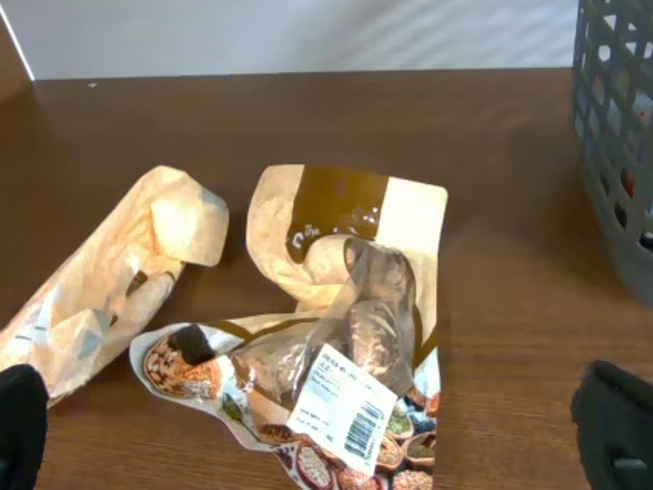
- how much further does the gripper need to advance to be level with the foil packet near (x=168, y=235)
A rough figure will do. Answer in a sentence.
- In the gripper's forward direction, the gap from the tips to the foil packet near (x=168, y=235) measures 9 inches.
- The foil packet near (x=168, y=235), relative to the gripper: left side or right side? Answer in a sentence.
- Relative to my fingers, the foil packet near (x=168, y=235) is on my left.
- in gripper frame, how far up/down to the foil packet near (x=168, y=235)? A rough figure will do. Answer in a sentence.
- The gripper's vertical error to the foil packet near (x=168, y=235), expressed in its own frame, is 3 inches down.
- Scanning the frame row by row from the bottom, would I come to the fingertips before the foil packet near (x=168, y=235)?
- Yes.
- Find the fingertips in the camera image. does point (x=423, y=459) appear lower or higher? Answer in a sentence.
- Point (x=423, y=459) is lower in the camera image.
